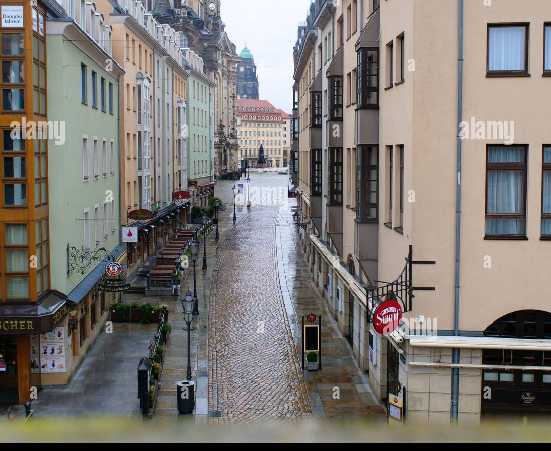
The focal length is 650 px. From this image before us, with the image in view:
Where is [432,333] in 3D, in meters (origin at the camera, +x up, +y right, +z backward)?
(-2.39, 3.47, -14.40)

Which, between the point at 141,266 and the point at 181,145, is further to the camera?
the point at 181,145

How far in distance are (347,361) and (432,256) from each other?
9.78 meters

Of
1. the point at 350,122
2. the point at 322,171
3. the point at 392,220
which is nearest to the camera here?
the point at 392,220

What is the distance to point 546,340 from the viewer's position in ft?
45.8

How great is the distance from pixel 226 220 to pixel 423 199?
196 feet

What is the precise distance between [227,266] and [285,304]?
1154 cm

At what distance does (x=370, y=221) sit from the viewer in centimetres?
1883

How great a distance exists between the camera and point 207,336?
26.7m

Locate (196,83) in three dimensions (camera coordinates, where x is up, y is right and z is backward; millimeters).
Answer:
(15602, -8690, -70767)

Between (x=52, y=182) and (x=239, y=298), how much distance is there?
15851mm

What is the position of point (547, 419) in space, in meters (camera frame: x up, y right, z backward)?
(-4.25, 5.96, -14.36)

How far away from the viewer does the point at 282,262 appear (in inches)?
1777

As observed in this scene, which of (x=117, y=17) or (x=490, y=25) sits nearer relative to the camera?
(x=490, y=25)

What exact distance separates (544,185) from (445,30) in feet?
13.0

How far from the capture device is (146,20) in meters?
42.2

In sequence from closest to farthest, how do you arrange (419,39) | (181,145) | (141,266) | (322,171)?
(419,39), (322,171), (141,266), (181,145)

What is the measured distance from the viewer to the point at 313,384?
2054 cm

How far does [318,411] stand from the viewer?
18166mm

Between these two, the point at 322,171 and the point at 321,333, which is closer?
the point at 321,333

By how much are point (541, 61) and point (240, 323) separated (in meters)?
18.5

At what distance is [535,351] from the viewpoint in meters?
14.3

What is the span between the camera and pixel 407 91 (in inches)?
583
